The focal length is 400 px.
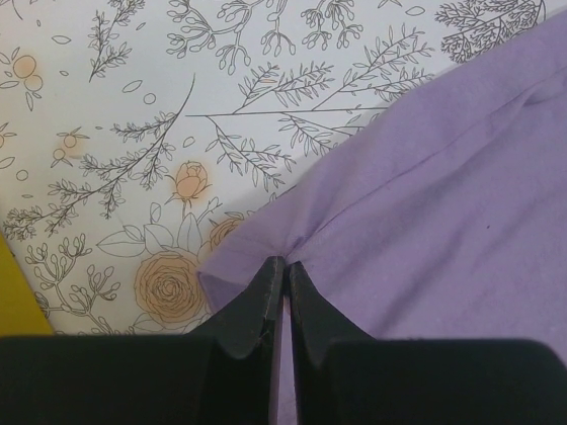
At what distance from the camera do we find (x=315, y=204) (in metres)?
0.19

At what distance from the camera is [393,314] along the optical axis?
19.6 centimetres

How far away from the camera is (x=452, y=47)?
19.9 cm

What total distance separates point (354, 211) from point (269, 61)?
0.290 ft

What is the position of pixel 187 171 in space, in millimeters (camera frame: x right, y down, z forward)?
(-49, -21, 206)

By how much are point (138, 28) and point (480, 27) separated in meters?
0.17

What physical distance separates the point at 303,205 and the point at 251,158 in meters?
0.04

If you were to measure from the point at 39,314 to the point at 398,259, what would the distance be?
0.18 m

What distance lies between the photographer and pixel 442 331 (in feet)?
0.64

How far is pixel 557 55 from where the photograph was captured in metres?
0.19

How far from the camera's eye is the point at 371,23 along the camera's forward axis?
0.661ft

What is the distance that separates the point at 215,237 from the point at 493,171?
0.14m

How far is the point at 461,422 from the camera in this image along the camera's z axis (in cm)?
2.9

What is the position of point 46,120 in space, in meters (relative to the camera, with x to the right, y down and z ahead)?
(-0.125, -0.048, 0.209)

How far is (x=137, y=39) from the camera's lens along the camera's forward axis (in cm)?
20.7

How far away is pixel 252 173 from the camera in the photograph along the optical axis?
0.670ft

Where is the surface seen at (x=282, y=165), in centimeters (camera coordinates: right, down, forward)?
(0.0, -2.4, 20.3)

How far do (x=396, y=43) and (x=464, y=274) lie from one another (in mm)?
121
